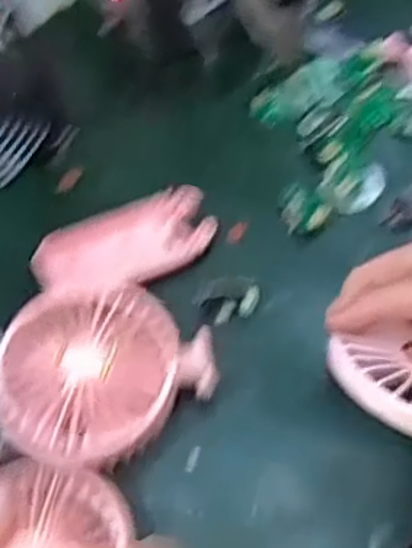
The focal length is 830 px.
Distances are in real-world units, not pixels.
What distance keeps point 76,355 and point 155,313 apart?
0.145 feet

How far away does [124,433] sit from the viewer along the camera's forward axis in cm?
39.6

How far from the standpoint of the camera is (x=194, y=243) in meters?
0.473

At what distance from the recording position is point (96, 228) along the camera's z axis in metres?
0.487

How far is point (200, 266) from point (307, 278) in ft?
0.200

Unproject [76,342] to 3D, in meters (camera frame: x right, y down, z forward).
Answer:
(-0.065, 0.035, 0.425)

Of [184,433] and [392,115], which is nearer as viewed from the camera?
[184,433]

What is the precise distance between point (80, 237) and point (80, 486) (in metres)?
0.145

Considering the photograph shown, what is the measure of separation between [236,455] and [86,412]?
0.278 ft

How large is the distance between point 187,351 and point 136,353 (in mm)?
27

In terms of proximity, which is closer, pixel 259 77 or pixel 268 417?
pixel 268 417

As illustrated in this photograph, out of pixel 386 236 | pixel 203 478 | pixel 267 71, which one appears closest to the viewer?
pixel 203 478

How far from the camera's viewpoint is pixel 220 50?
541 mm

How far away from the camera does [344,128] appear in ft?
1.661

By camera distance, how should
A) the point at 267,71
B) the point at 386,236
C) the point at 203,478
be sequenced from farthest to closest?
the point at 267,71 > the point at 386,236 > the point at 203,478

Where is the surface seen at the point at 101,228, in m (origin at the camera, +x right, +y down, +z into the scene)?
(-0.060, -0.026, 0.488)

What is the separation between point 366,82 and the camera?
1.702 ft

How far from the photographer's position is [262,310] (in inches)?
18.03

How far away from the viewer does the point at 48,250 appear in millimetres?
473

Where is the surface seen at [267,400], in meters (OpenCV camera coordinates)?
(0.033, 0.068, 0.441)

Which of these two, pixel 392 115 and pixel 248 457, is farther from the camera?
pixel 392 115

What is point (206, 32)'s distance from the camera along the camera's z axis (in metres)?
0.533

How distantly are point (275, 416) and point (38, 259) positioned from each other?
0.525ft
